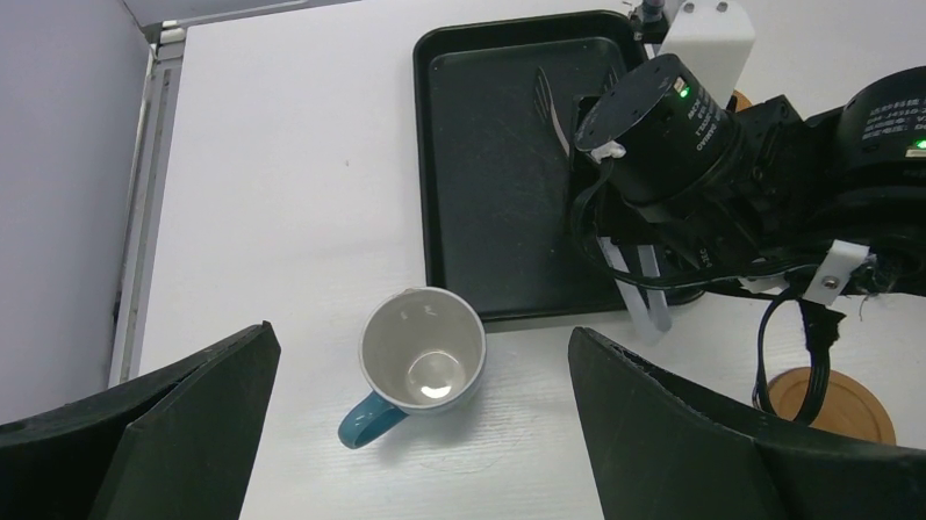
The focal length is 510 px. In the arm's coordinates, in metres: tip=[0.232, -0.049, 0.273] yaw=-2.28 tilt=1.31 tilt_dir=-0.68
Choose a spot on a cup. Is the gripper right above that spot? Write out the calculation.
Cup: pixel (421, 352)
Spot straight below the gripper: (466, 441)
Error right in the image: about -0.036 m
Error up in the image: about 0.068 m
Image right, in the arm's axes = (cos(yaw), sin(yaw)) = (cos(-2.28), sin(-2.28)) = (-0.651, -0.759)
Image up, in the arm's axes = (-sin(yaw), cos(yaw)) = (0.759, -0.651)
Move = error right * image right + error up * image up = -0.036 * (-0.651, -0.759) + 0.068 * (0.759, -0.651) = (0.075, -0.017) m
Target = tip + move = (0.232, -0.049) + (0.075, -0.017) = (0.307, -0.066) m
Distance to move = sqrt(0.075^2 + (-0.017)^2) = 0.077 m
Lined up (within 0.02 m)? 0.077 >= 0.02, so no
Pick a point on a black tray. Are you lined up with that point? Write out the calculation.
Black tray: pixel (503, 259)
Spot straight below the gripper: (466, 441)
Error right in the image: about 0.035 m
Error up in the image: about 0.158 m
Image right, in the arm's axes = (cos(yaw), sin(yaw)) = (cos(-2.28), sin(-2.28)) = (-0.651, -0.759)
Image up, in the arm's axes = (-sin(yaw), cos(yaw)) = (0.759, -0.651)
Move = error right * image right + error up * image up = 0.035 * (-0.651, -0.759) + 0.158 * (0.759, -0.651) = (0.097, -0.129) m
Target = tip + move = (0.232, -0.049) + (0.097, -0.129) = (0.329, -0.178) m
Distance to move = sqrt(0.097^2 + (-0.129)^2) = 0.161 m
Lined up (within 0.02 m)? 0.161 >= 0.02, so no
